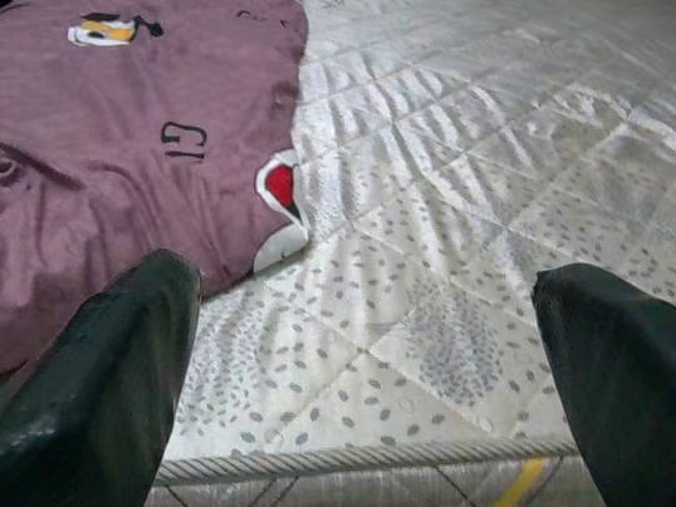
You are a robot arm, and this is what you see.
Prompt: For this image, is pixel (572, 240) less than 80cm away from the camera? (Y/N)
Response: Y

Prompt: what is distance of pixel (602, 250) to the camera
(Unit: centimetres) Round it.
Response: 45

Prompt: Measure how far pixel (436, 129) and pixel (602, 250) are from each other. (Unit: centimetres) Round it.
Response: 24

